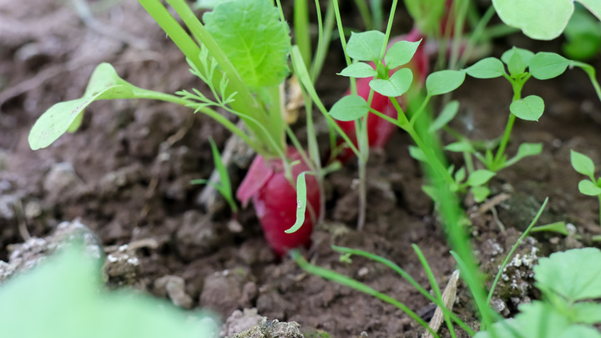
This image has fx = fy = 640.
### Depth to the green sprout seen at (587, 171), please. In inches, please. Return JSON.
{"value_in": 7}

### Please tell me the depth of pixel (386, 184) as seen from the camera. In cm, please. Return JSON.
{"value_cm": 22}

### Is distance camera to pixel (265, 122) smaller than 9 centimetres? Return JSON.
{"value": false}

